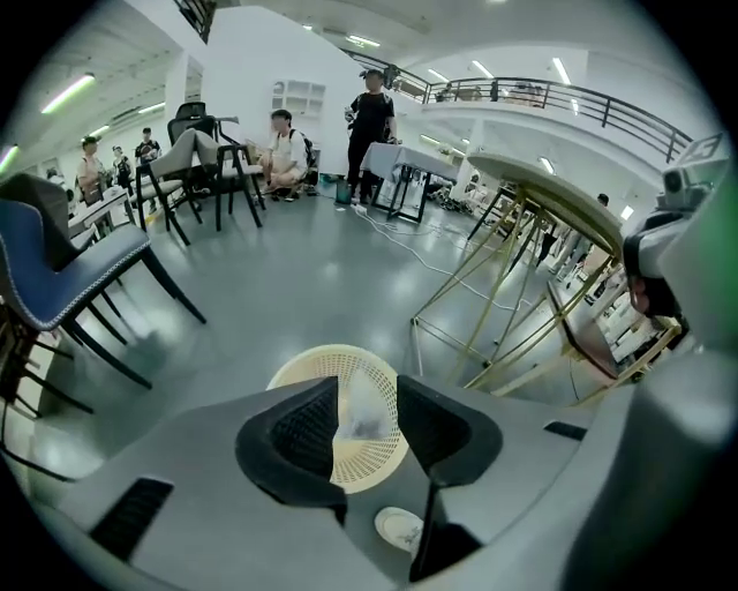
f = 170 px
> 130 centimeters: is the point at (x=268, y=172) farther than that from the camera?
Yes.
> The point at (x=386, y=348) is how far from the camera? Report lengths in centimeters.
72.1 centimeters.
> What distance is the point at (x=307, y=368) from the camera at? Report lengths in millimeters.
366 millimeters.
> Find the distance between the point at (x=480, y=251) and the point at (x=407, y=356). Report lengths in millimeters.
1879 millimeters.
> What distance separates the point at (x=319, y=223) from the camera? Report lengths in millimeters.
1524 millimeters.
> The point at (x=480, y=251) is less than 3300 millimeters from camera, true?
Yes.
